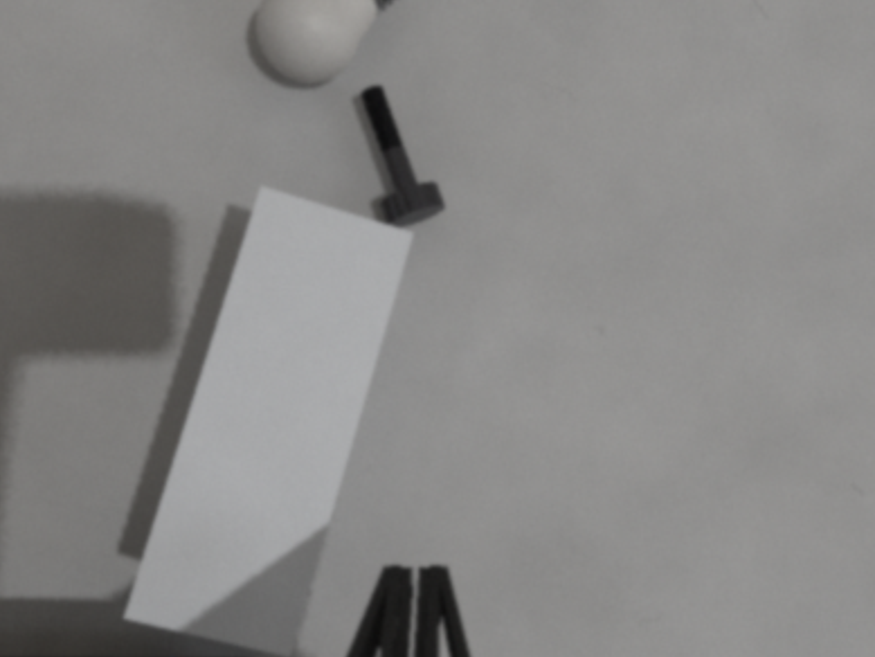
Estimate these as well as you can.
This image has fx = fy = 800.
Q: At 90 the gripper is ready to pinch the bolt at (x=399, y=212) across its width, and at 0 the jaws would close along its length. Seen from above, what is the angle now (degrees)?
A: 70
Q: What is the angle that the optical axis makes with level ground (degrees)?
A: 82
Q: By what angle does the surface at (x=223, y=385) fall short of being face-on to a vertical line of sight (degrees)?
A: 0
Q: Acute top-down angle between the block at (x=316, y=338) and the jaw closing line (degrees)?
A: 75
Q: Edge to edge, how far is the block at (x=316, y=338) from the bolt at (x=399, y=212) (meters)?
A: 0.008
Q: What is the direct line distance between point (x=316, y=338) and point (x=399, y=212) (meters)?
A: 0.046
